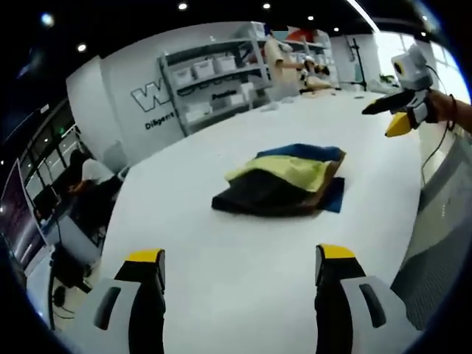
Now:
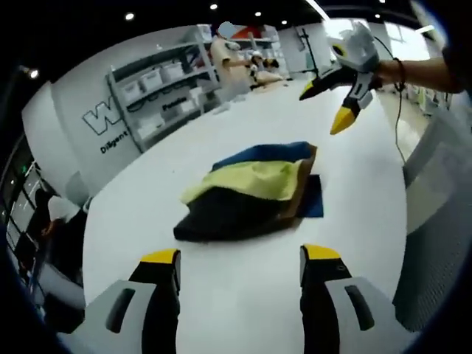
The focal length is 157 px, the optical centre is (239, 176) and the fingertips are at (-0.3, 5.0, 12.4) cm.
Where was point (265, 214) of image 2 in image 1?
[292, 199]
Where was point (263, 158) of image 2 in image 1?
[300, 155]
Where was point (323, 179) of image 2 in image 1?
[347, 182]
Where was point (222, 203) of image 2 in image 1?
[259, 184]
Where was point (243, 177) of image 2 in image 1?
[282, 165]
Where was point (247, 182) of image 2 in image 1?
[285, 169]
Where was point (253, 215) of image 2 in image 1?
[283, 198]
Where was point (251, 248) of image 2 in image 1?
[275, 225]
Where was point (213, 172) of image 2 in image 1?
[257, 159]
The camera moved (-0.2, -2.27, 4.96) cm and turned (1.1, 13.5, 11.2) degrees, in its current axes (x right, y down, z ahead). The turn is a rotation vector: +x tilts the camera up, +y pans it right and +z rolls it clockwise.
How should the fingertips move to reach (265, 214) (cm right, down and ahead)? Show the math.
In image 1: (292, 199)
Lens distortion: small
With the camera's turn undone = (292, 199) rotated by (-1.1, -13.5, -11.2) degrees = (257, 194)
Parallax in y = 194 - 214 = -20 px
Pixels from centre = 194 - 176 = 18 px
Depth = (focal length * move down - pixels from centre * move ahead) / parallax = (157 * (-2.27) - 18 * 4.96) / (-20) = (-356.39 - 89.28) / (-20) = -445.67 / (-20) = 22.3 cm
Right of the camera ~ 3.8 cm
Down from the camera ~ 5.5 cm
From the fingertips = (right, down, depth) - fingertips = (3.8, 5.5, 22.3) - (-0.3, 5.0, 12.4) = (4.1, 0.5, 9.9) cm
If I closed now, would that point be between the fingertips? no
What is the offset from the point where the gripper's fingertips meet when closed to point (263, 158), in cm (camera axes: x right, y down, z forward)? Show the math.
In image 1: (300, 155)
Lens distortion: small
With the camera's turn undone = (300, 155) rotated by (-1.1, -13.5, -11.2) degrees = (256, 152)
Parallax in x = 256 - 263 = -7 px, too small to triangulate
Estimated depth ~ 30.2 cm
Right of the camera ~ 4.8 cm
Down from the camera ~ -3.5 cm
From the fingertips = (right, down, depth) - fingertips = (4.8, -3.5, 30.2) - (-0.3, 5.0, 12.4) = (5.1, -8.5, 17.8) cm
If I closed now, would that point be between the fingertips? no
